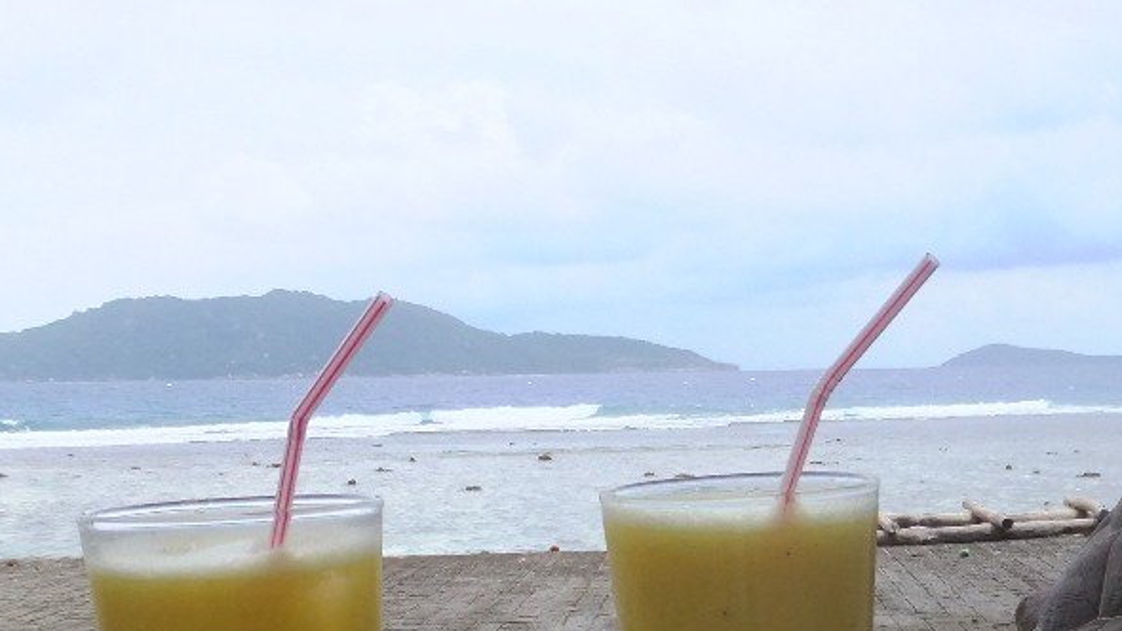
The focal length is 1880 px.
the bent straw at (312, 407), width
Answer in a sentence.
My estimate is 0.005 m.
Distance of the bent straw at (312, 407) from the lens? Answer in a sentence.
That's 0.531 m.
